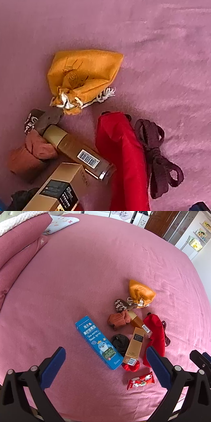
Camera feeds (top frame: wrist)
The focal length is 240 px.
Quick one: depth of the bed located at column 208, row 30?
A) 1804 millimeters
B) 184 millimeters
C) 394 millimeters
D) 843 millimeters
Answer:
C)
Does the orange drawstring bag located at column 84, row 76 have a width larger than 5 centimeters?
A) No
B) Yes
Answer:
B)
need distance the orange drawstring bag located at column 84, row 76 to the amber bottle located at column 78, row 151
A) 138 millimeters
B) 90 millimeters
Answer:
A)
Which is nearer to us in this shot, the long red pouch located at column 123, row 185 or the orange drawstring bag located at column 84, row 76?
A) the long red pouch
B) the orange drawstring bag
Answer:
A)
